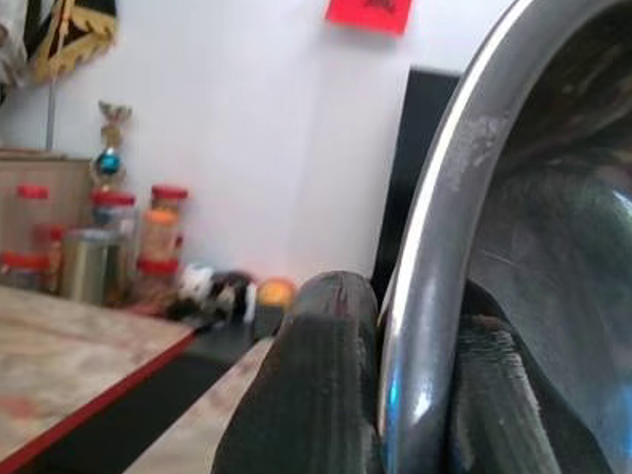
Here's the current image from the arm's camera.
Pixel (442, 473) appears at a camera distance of 6.2 centimetres.
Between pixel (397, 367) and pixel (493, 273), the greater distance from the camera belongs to pixel (493, 273).
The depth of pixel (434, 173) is 7.1 centimetres.
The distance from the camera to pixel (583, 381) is 13.8 centimetres.
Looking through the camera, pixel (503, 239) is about 12.5 centimetres away.
